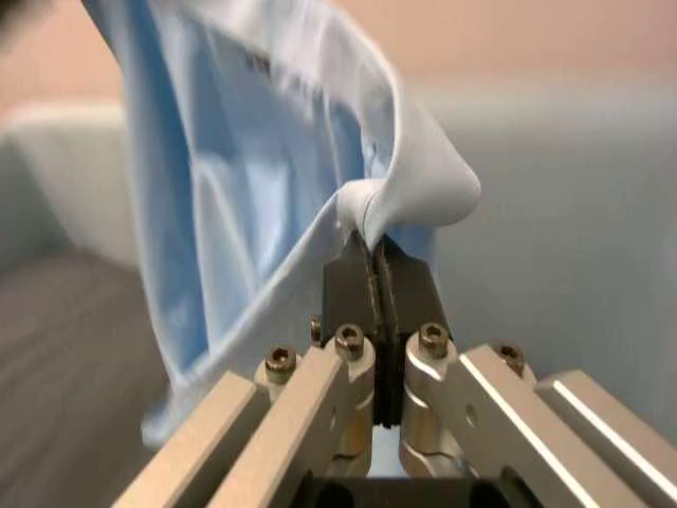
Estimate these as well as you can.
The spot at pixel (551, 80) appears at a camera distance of 438 mm.
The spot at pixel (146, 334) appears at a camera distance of 808 mm.
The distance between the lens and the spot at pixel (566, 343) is 562 mm.
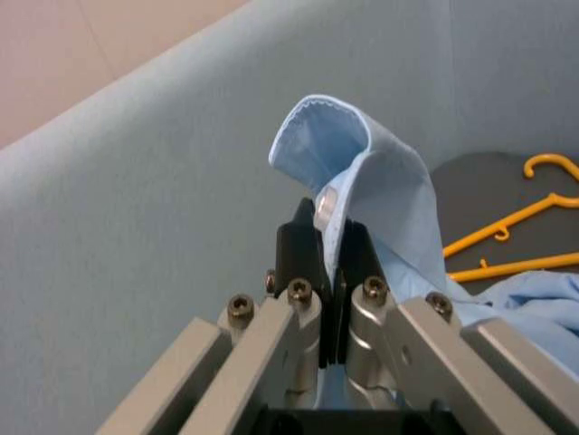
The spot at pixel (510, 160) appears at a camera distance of 553 mm.
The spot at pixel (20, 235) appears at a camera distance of 334 mm.
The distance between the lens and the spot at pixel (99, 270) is 382 mm.
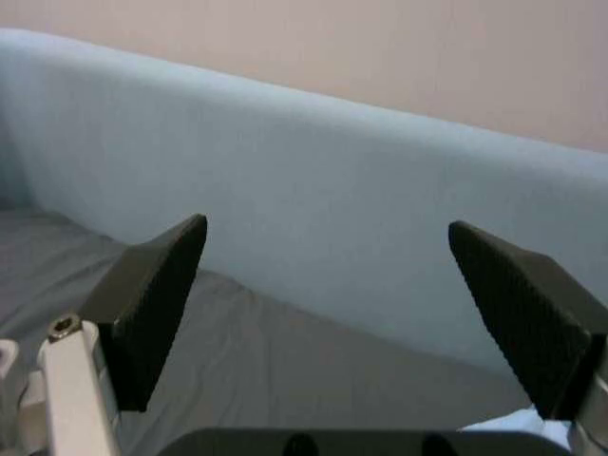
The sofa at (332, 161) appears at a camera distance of 570 mm.
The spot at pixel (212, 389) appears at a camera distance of 490 mm.
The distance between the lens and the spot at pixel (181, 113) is 651 mm.
